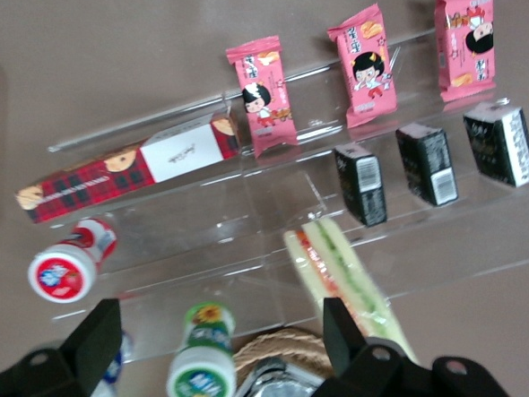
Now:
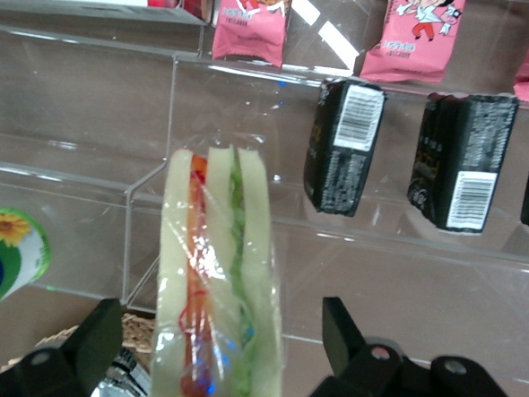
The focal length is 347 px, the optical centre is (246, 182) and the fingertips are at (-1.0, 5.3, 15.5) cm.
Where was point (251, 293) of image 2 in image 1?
[362, 287]
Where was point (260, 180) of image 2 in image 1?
[336, 230]
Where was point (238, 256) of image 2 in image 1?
[346, 274]
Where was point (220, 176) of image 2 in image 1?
[316, 237]
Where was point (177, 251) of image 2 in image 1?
[317, 282]
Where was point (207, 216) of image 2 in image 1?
[321, 260]
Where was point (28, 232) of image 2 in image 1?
[221, 310]
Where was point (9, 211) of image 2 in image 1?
[203, 303]
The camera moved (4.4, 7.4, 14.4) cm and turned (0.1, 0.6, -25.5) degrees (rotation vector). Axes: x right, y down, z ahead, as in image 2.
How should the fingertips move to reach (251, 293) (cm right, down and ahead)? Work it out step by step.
In image 1: (362, 287)
Lens distortion: small
With the camera's turn undone = (362, 287) rotated by (-0.1, -0.6, 25.5) degrees = (302, 326)
Disparity in x = 302 - 251 = 51 px
Pixels from centre = 302 - 246 = 56 px
Depth = (focal length * move right - pixels from centre * move ahead) / disparity = (347 * 4.4 - 56 * 14.4) / 51 = (1526.8 - 806.4) / 51 = 720.4 / 51 = 14.1 cm
Right of the camera = (x - centre x) * depth / focal length = (251 - 246) * 14.1 / 347 = 0.2 cm
Down from the camera = (y - centre y) * depth / focal length = (293 - 182) * 14.1 / 347 = 4.5 cm
From the fingertips = (right, down, depth) - fingertips = (0.2, 4.5, 14.1) - (-1.0, 5.3, 15.5) = (1.2, -0.8, -1.4) cm
If I closed now, would that point be between the fingertips? yes
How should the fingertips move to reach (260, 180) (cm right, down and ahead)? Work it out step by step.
In image 1: (336, 230)
Lens distortion: small
With the camera's turn undone = (336, 230) rotated by (-0.1, -0.6, 25.5) degrees = (303, 264)
Disparity in y = 264 - 180 = 84 px
Pixels from centre = 264 - 182 = 82 px
Depth = (focal length * move down - pixels from centre * move ahead) / disparity = (347 * 7.4 - 82 * 14.4) / 84 = (2567.8 - 1180.8) / 84 = 1387 / 84 = 16.5 cm
Right of the camera = (x - centre x) * depth / focal length = (260 - 246) * 16.5 / 347 = 0.7 cm
Down from the camera = (y - centre y) * depth / focal length = (180 - 182) * 16.5 / 347 = -0.1 cm
From the fingertips = (right, down, depth) - fingertips = (0.7, -0.1, 16.5) - (-1.0, 5.3, 15.5) = (1.7, -5.4, 1.0) cm
If I closed now, would that point be between the fingertips? no
